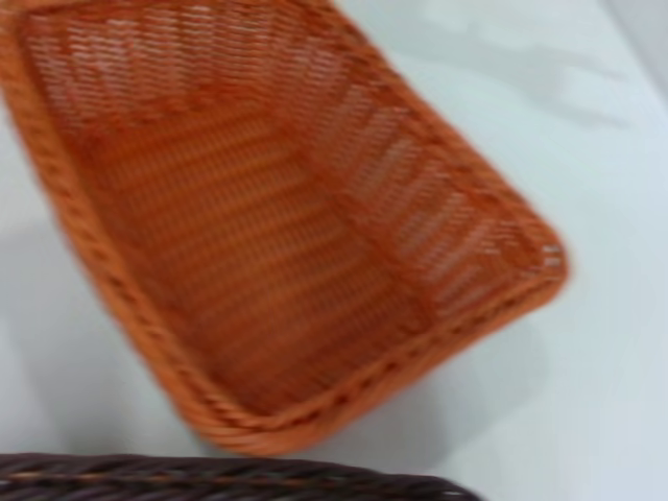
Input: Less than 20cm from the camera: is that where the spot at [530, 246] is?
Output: Nope
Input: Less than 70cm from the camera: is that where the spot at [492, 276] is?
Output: Yep
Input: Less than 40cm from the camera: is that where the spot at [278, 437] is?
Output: Yep
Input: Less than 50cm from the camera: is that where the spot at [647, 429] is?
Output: Yep
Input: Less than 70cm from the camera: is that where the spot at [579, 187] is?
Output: Yep
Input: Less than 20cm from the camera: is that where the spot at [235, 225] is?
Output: Nope
